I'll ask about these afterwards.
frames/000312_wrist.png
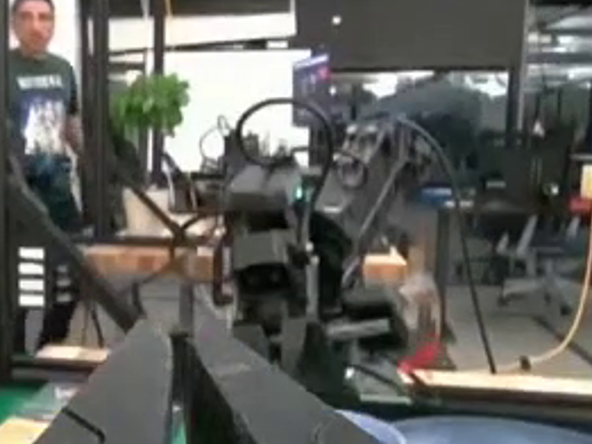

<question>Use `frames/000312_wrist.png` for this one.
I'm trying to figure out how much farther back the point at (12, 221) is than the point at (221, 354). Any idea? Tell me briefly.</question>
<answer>0.704 meters.</answer>
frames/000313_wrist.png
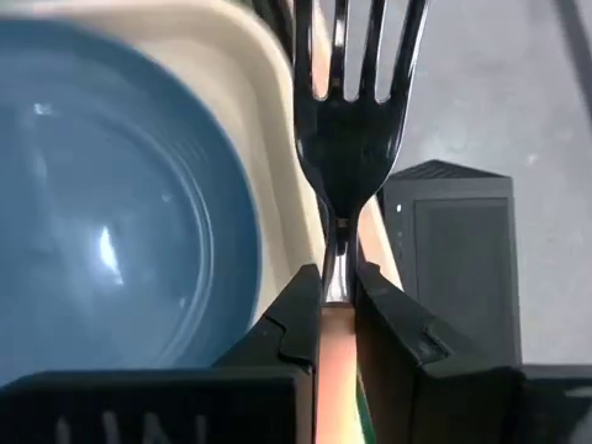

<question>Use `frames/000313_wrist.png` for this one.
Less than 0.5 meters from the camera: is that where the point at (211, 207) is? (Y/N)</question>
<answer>Y.</answer>
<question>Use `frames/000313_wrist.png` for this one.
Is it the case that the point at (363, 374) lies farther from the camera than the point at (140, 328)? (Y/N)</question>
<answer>N.</answer>
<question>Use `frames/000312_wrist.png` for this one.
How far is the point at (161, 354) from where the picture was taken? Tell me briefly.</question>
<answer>That's 0.089 meters.</answer>
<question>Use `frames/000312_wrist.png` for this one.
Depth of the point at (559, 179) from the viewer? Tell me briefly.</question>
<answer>Close to 4.208 meters.</answer>
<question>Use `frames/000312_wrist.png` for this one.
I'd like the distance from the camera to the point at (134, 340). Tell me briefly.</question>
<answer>0.091 meters from the camera.</answer>
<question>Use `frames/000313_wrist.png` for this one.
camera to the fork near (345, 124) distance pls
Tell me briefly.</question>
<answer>Approximately 0.106 meters.</answer>
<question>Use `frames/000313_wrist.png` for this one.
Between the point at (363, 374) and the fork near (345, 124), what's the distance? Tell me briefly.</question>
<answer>It's about 0.062 meters.</answer>
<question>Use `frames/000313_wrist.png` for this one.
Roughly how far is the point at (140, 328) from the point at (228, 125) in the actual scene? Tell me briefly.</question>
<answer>About 0.161 meters apart.</answer>
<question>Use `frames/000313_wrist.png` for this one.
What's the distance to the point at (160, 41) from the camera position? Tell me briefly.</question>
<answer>0.278 meters from the camera.</answer>
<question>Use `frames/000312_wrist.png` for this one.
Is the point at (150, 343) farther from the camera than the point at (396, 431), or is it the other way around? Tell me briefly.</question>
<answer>I'd go with the point at (396, 431).</answer>
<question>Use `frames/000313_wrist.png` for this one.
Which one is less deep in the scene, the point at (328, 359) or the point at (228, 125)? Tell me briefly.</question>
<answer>I'd say the point at (328, 359).</answer>
